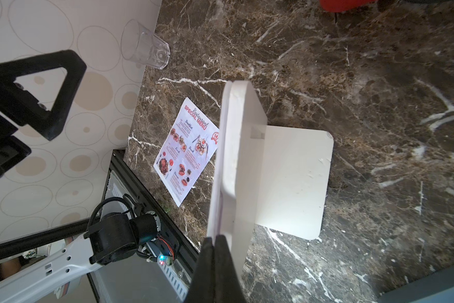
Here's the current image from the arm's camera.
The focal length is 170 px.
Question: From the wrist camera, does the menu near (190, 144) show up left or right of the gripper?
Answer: left

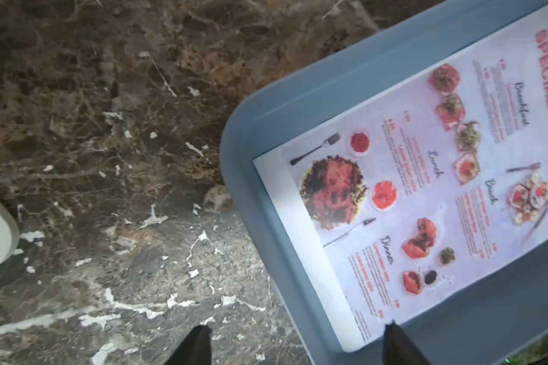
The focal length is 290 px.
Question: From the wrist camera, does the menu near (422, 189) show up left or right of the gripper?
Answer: right

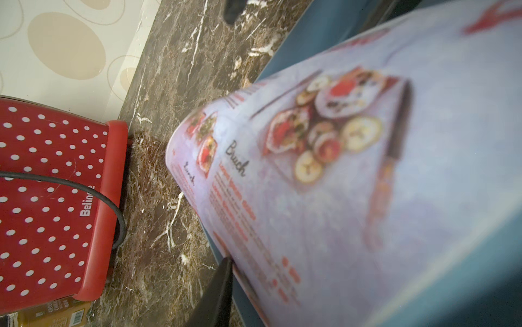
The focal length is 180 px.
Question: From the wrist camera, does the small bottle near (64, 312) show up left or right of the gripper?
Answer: left

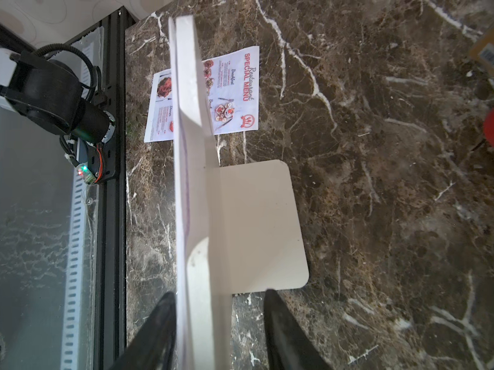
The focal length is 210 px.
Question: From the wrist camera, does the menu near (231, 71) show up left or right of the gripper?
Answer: right

